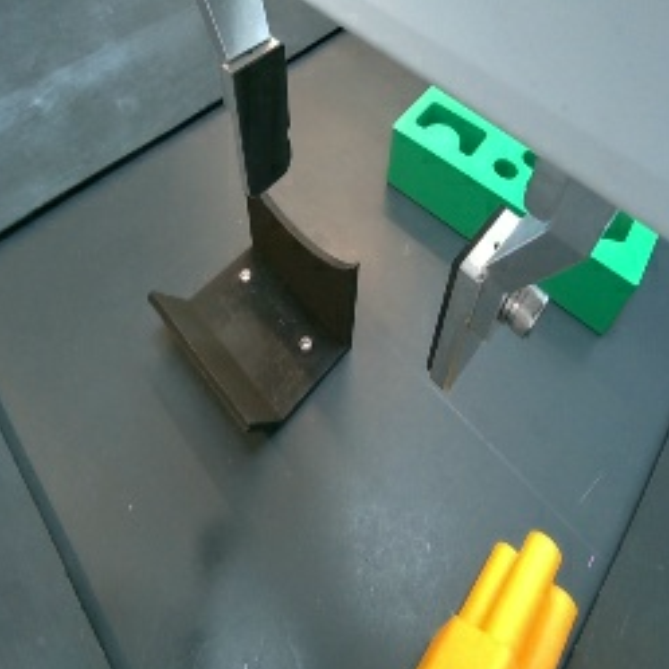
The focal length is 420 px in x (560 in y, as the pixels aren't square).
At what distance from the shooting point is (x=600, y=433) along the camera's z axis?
0.32 metres

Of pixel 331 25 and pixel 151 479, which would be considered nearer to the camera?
pixel 151 479

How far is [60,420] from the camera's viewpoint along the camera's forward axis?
0.31 m

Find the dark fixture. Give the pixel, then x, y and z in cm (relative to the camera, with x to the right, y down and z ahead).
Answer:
(261, 329), at (-5.9, -0.3, 34.1)

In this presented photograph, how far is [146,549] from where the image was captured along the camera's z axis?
269 mm

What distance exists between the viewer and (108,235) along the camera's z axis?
39.2 centimetres

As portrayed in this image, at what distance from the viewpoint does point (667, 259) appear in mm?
403

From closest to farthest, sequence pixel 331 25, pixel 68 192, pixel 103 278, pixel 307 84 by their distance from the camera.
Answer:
pixel 103 278
pixel 68 192
pixel 307 84
pixel 331 25

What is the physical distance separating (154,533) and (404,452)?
0.578 ft

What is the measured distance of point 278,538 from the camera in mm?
275

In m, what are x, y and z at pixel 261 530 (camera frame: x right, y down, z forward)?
(-0.048, 0.098, 0.277)

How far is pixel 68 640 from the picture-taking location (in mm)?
227

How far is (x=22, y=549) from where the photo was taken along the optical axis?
245mm

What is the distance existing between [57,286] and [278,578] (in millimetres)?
274

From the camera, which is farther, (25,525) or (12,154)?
(12,154)

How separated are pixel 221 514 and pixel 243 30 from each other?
8.77 inches

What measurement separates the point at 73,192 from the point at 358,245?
289 millimetres

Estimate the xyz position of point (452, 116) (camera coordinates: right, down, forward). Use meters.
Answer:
(0.118, -0.163, 0.418)
